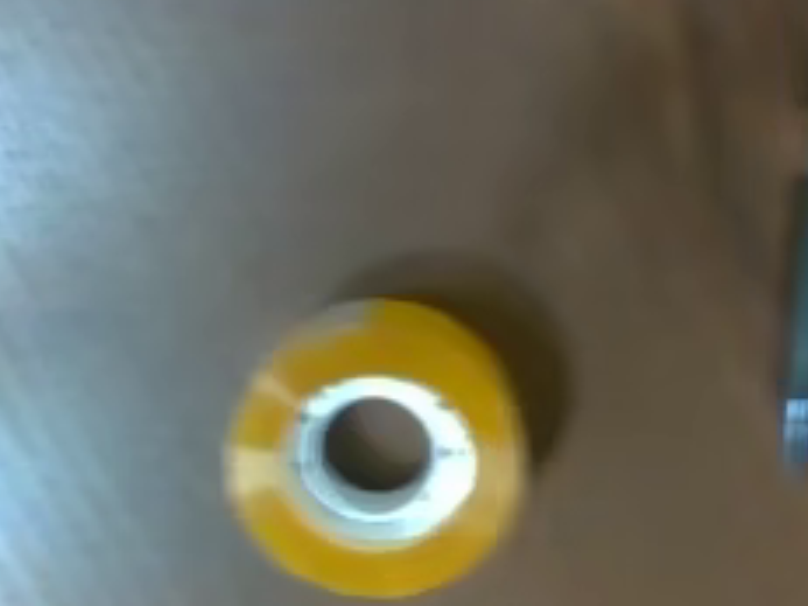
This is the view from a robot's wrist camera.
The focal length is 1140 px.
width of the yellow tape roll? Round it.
2 inches
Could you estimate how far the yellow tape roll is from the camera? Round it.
9 inches
